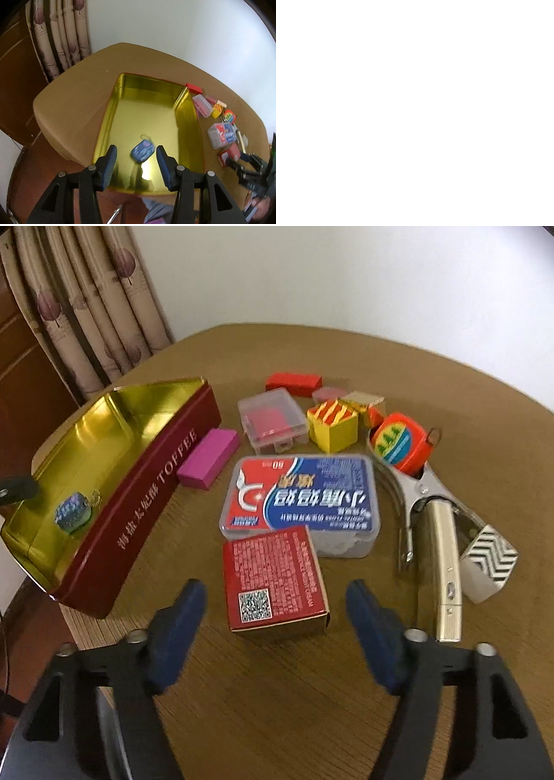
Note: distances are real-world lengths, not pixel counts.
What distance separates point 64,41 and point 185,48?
0.765 metres

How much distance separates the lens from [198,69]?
1.412ft

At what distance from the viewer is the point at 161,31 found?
397 millimetres

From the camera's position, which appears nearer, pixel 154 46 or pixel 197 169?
pixel 197 169

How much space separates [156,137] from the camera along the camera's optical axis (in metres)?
0.210

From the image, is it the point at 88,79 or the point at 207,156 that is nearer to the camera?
the point at 207,156

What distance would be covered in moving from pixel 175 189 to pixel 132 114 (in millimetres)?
185

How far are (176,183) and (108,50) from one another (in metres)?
0.546

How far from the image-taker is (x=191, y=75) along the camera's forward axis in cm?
37.6

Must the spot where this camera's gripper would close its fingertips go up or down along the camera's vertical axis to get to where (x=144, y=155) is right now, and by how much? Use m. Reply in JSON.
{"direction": "down", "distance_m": 0.025}

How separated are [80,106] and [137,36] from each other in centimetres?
52.2

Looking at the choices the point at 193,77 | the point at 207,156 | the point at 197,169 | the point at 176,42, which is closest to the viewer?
the point at 197,169

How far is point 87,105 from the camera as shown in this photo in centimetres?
23.8

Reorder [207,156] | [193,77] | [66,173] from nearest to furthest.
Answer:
[66,173]
[207,156]
[193,77]

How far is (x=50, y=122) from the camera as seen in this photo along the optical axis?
7.95 inches

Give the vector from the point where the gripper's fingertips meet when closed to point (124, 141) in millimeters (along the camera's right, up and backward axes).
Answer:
(-22, -10, -67)

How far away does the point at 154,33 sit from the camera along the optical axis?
423 mm

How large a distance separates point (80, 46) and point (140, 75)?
713 millimetres

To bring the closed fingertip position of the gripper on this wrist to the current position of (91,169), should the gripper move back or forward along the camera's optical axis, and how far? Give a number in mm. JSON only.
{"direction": "back", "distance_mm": 61}

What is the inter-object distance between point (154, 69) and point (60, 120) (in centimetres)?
34.3

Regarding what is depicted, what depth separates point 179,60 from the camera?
1.461ft

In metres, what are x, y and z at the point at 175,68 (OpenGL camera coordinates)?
(0.161, 0.206, -0.383)

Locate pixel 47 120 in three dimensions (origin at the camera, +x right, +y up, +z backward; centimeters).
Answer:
(-23.5, -0.4, -20.4)

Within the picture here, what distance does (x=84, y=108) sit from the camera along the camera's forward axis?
9.14 inches

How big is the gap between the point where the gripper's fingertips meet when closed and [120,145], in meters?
0.071

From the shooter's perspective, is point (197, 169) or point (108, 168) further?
point (197, 169)

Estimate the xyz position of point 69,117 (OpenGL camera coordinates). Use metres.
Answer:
(-0.157, 0.001, -0.214)
